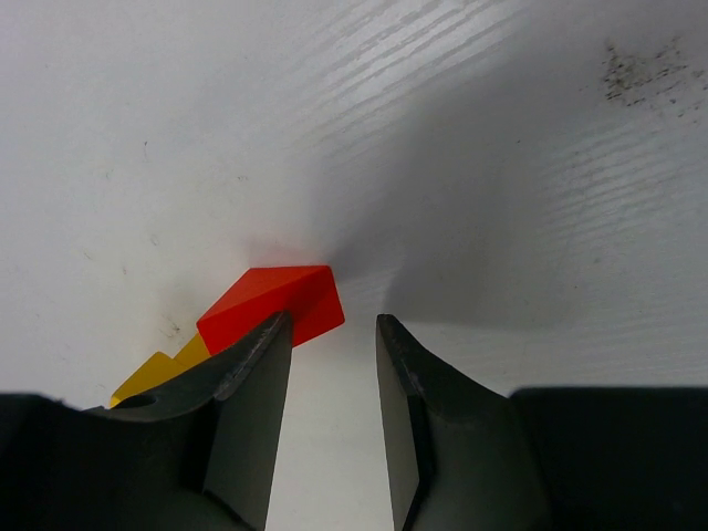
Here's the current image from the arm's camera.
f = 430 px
From the jaws, how far left or right is the red wedge seen at (271, 300) in cm? Round it. Digits only. Positive means left.
Answer: 2
How far into the scene is the red wedge seen at (271, 300), counting from the camera in cm? Round it. Digits only.
Answer: 14
